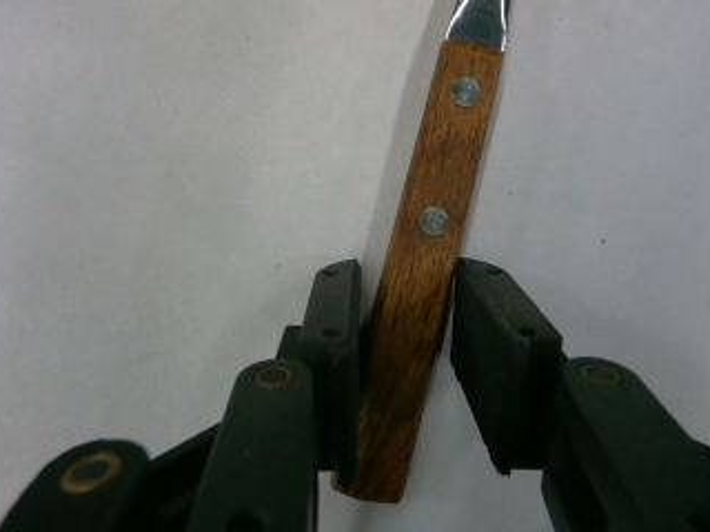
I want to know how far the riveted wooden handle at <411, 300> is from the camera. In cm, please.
about 9.2 cm
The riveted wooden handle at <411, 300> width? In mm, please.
about 13 mm
